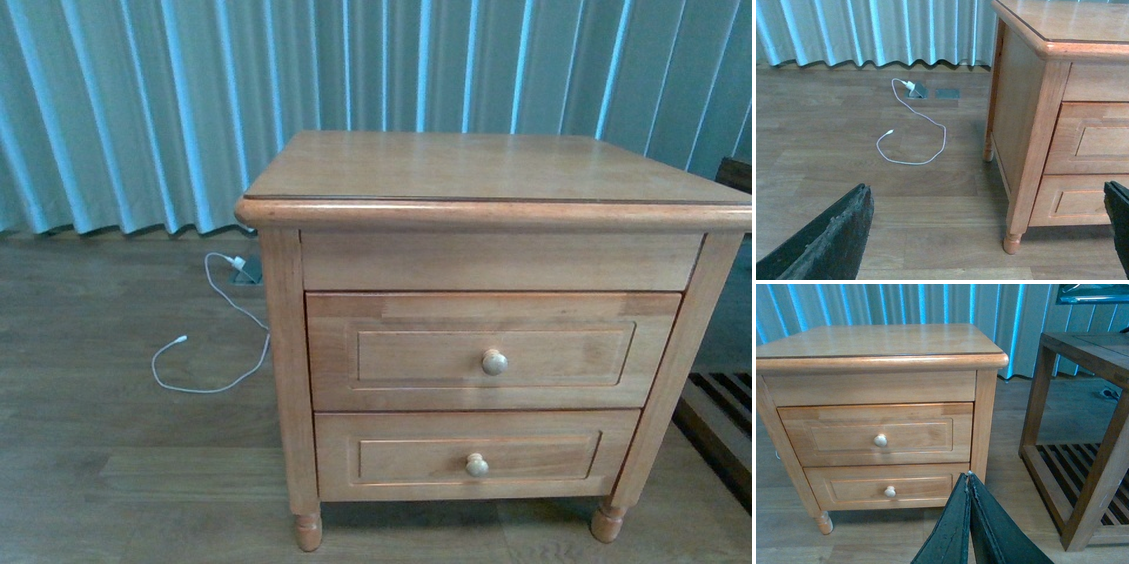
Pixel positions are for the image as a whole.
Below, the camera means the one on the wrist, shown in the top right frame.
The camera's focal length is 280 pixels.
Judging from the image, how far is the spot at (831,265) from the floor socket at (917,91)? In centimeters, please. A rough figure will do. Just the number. 139
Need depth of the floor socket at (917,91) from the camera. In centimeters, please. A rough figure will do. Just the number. 144
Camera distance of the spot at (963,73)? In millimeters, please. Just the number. 1730
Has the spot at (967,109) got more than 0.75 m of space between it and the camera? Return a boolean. True
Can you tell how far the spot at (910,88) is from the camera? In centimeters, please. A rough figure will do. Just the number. 146
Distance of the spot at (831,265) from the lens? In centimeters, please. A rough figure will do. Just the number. 8
